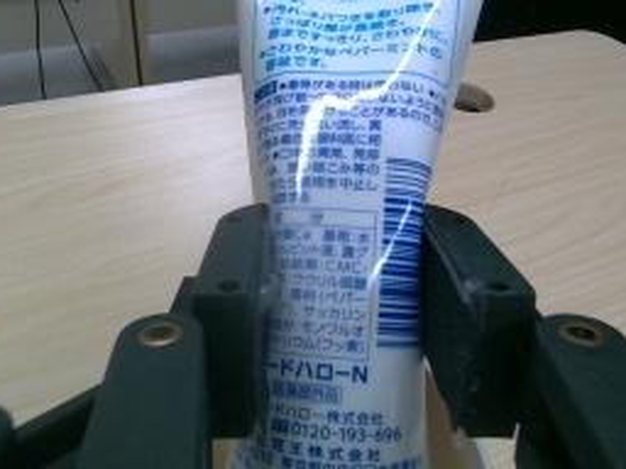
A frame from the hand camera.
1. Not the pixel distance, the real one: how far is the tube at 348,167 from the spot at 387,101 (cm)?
1.3 cm
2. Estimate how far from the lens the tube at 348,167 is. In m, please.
0.085 m
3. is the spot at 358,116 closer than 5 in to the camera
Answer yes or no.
Yes
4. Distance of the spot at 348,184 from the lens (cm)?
8.5 cm
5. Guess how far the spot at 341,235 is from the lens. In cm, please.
8.4 cm
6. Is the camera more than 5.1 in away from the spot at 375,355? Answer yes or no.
No
